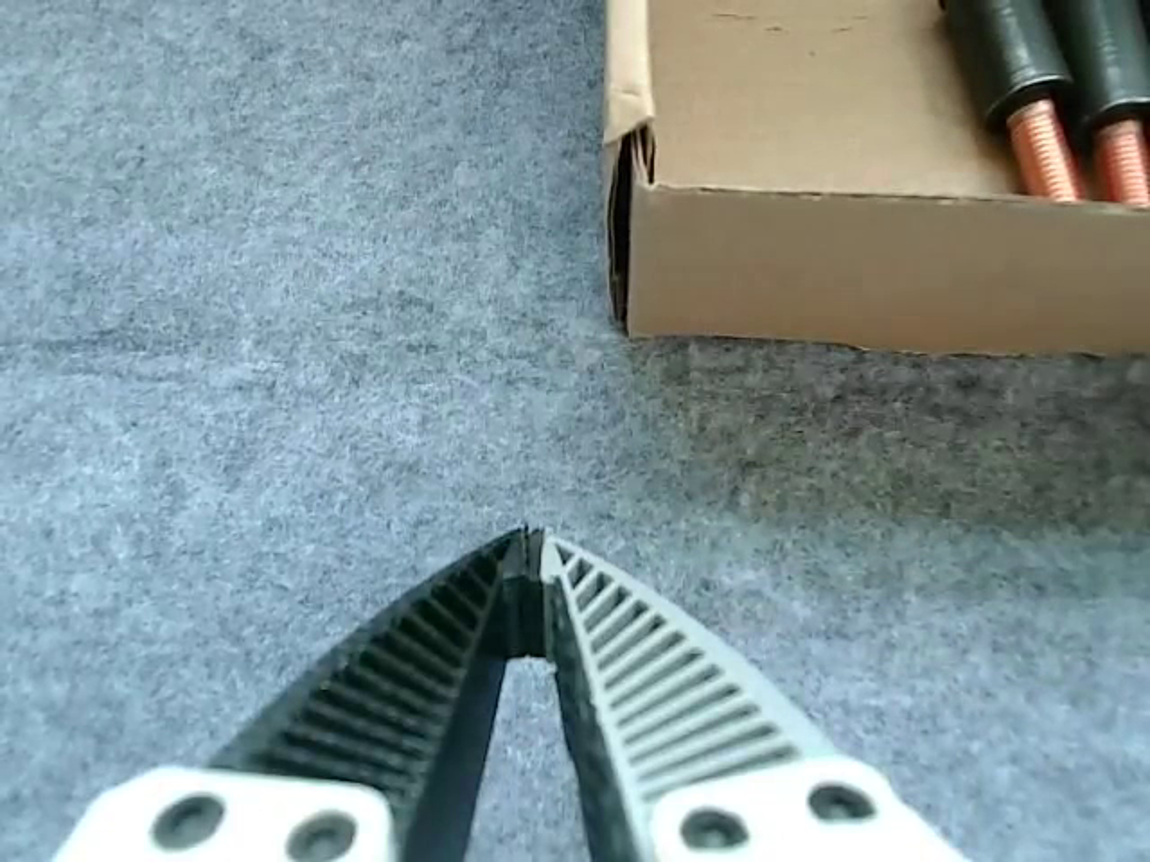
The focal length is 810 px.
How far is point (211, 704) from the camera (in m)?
0.152
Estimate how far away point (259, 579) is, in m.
0.158
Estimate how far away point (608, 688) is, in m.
0.093
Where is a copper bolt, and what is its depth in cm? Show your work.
Position in the image: (1044, 157)
Edge pixels: (1019, 163), (1068, 147)
Size in the image = sqrt((1068 - 1019)**2 + (163 - 147)**2) = 52 px
Real size ~ 1.0 cm
Distance from the camera = focal length * real size / size in the image = 810 * 1.0 / 52 = 15.6 cm
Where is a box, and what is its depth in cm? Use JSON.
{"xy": [852, 166], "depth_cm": 18.0}
